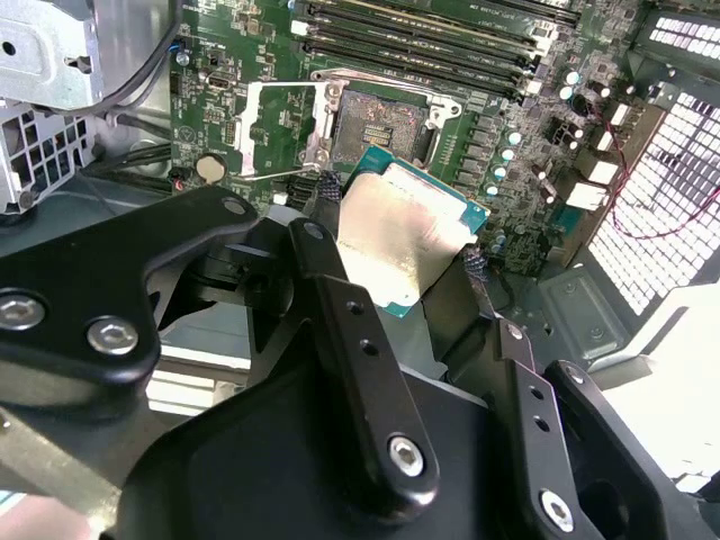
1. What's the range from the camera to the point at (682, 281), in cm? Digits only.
23.1
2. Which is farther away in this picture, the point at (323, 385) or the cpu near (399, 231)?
cpu near (399, 231)
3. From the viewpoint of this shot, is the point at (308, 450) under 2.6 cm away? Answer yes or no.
no
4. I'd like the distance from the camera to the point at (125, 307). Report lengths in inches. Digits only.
2.7
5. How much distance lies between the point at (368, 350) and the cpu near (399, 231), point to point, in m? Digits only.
0.068
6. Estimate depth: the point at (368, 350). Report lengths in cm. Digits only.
8.1
